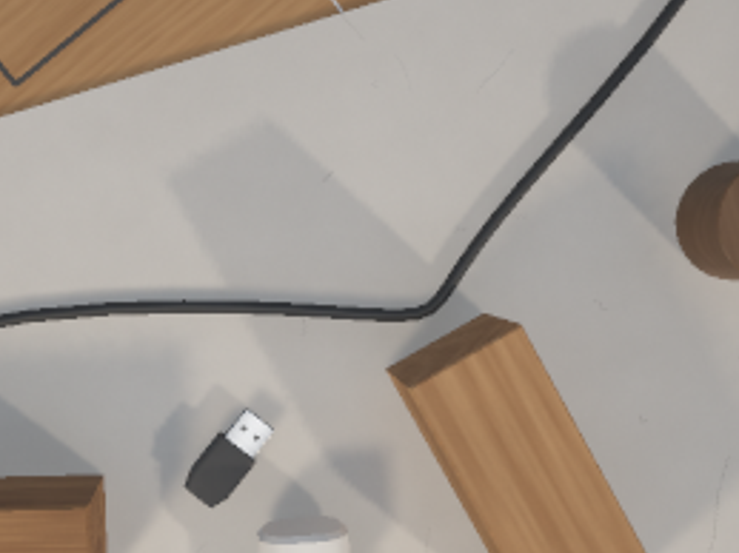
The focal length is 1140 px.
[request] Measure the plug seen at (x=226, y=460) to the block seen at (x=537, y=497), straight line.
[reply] 10.2 cm.
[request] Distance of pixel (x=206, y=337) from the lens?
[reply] 38.2 cm.
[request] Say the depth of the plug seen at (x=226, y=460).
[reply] 37.5 cm.
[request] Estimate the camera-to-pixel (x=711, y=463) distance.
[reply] 40.6 cm.
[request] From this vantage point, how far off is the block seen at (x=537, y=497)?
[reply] 34.7 cm.
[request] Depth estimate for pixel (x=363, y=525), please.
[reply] 39.2 cm.
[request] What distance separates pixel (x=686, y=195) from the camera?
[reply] 39.7 cm.
